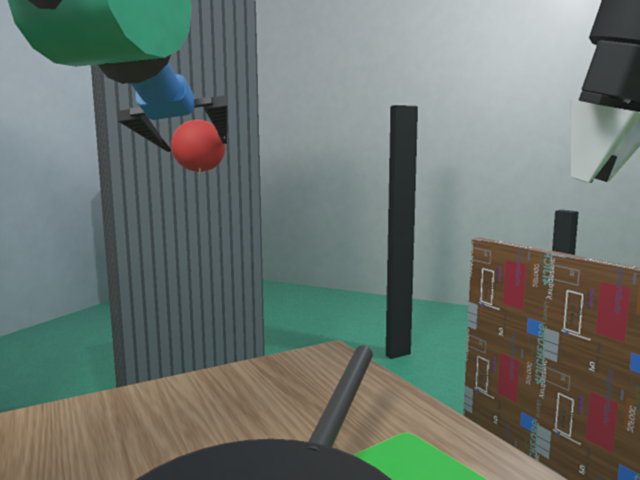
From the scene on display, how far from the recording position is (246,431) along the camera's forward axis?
1.813 feet

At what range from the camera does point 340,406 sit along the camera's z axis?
498mm

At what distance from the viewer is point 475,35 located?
289.2cm

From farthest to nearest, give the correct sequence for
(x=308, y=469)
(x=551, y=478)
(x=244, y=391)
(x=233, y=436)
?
(x=244, y=391) → (x=233, y=436) → (x=551, y=478) → (x=308, y=469)

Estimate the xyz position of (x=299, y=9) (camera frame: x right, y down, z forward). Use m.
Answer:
(-0.136, -1.527, 3.334)

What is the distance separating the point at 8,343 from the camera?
2.56 m

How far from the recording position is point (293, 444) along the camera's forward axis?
0.45 m

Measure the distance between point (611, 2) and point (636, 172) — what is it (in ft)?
9.19

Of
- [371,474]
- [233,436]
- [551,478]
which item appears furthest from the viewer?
[233,436]

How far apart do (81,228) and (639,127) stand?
319.1 centimetres

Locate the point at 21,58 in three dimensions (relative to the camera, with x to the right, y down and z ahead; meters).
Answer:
(-1.572, -0.956, 2.650)

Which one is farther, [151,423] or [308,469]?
[151,423]

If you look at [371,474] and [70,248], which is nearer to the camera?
[371,474]

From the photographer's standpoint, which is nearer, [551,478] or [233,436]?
[551,478]

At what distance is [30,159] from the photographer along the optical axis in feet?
8.97

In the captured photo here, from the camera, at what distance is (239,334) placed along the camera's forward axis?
171.2 centimetres

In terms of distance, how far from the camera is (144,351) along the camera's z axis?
1.56m

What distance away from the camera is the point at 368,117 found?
3246mm

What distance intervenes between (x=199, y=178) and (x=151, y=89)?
102.4 centimetres

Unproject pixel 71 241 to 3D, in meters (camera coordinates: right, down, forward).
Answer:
(-1.482, 0.009, 3.001)

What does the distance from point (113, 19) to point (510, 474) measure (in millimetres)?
537

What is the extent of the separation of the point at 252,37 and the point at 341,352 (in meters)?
1.17

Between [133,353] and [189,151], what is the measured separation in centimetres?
103.6
